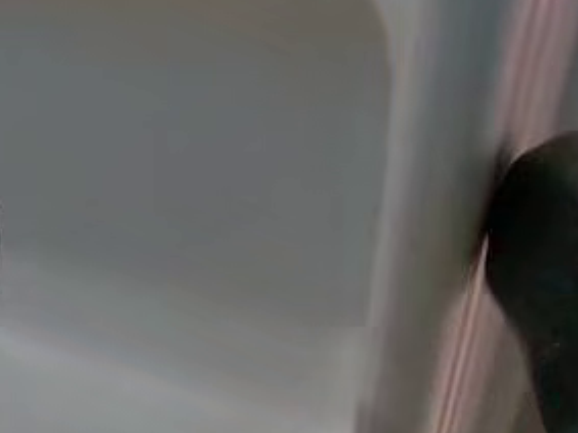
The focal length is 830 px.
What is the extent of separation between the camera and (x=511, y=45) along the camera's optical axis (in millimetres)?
88

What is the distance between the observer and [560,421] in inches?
3.53

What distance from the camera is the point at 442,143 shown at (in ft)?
0.313

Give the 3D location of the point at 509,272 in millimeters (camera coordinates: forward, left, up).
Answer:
(99, -25, -6)

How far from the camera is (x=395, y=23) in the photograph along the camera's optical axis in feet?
0.282

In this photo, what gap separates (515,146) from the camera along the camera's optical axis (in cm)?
10.2

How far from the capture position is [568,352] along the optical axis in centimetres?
8.9

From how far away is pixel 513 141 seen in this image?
101 millimetres

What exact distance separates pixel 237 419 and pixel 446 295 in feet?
0.410

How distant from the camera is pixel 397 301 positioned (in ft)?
0.356

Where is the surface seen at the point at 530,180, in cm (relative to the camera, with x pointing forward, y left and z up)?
(9.5, -2.6, 0.4)

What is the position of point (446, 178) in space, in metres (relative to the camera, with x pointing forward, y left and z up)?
(0.098, -0.018, 0.005)

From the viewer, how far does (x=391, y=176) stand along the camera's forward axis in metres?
0.102
